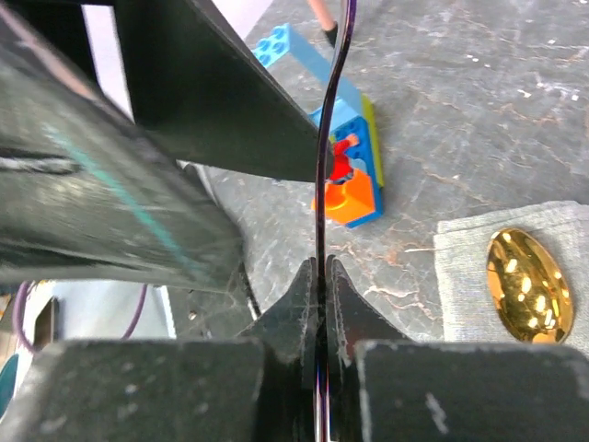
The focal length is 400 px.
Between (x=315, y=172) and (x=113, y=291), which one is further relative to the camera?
(x=113, y=291)

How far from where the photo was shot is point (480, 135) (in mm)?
283

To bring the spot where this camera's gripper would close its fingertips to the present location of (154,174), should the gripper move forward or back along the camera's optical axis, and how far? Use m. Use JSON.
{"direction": "back", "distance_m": 0.077}

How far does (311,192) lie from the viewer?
0.393 m

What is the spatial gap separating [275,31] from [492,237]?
8.49 inches

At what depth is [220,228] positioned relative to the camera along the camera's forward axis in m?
0.077

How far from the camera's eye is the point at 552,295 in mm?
191

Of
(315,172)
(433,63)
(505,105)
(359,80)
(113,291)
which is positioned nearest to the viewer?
(315,172)

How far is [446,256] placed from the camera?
243mm

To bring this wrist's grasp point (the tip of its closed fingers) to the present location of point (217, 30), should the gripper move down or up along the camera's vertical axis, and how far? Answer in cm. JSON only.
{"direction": "up", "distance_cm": 7.5}

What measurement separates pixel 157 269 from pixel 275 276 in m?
0.309

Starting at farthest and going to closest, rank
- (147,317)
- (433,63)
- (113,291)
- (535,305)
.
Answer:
(113,291), (147,317), (433,63), (535,305)

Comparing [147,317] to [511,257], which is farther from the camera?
[147,317]

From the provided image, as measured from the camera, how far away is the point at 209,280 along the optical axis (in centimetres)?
8.0

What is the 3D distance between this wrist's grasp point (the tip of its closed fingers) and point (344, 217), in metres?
0.166

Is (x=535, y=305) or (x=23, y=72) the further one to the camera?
(x=535, y=305)

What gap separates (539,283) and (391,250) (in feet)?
0.400

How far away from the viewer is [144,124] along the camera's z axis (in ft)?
0.495

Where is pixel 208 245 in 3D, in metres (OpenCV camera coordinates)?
(-0.016, 0.005, 0.077)

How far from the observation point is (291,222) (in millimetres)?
399

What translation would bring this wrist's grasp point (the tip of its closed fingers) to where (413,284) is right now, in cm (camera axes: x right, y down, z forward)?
(7.5, 2.9, 13.2)

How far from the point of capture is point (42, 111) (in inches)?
2.77

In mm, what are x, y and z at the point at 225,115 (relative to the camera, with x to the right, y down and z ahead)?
(-23, -36, 137)

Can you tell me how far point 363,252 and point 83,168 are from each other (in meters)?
0.268

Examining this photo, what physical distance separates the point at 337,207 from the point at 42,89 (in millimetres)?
243

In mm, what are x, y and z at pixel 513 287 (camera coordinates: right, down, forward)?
(116, 35, 201)

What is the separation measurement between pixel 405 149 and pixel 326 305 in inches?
10.14
